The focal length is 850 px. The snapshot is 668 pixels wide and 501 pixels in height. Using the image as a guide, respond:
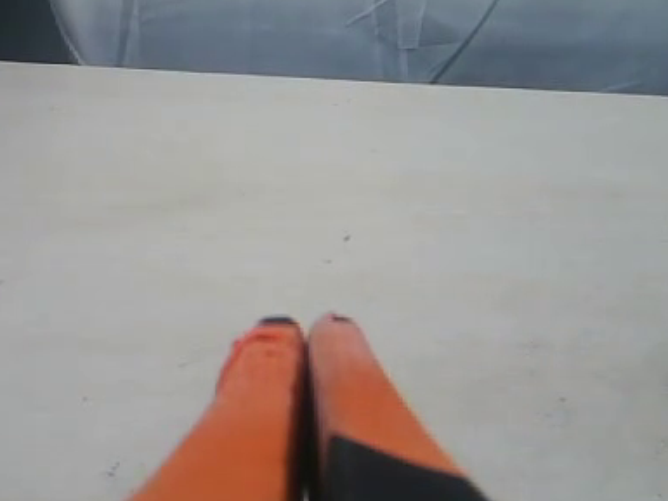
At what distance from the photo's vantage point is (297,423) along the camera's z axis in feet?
0.32

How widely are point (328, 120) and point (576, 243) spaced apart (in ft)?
0.68

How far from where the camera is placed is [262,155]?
57.8 cm

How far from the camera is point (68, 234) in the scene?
0.48 m

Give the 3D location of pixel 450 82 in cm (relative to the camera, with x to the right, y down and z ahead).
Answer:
(11.2, -16.2, 81.6)

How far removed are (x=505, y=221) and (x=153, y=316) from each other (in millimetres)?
231

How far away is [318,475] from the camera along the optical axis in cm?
10.0

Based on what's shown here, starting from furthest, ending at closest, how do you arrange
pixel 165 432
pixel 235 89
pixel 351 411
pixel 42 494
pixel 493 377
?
pixel 235 89 > pixel 493 377 > pixel 165 432 > pixel 42 494 > pixel 351 411

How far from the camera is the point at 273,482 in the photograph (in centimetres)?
7.9

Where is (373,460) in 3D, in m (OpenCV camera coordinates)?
(0.004, 0.019, 0.083)

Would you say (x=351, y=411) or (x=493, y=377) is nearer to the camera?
(x=351, y=411)

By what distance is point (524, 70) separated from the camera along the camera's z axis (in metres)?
0.81

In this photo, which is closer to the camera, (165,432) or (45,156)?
(165,432)

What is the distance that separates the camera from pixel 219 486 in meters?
0.08

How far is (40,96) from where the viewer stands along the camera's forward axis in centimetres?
62.1

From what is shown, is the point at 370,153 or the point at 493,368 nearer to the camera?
the point at 493,368

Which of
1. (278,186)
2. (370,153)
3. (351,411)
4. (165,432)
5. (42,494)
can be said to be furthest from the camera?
(370,153)

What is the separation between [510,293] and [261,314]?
139 millimetres

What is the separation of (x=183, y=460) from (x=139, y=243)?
1.345 ft

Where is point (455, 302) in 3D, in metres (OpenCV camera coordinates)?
(0.065, 0.027, 0.465)

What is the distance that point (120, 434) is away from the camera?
1.210 ft

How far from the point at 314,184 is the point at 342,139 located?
7.0 cm
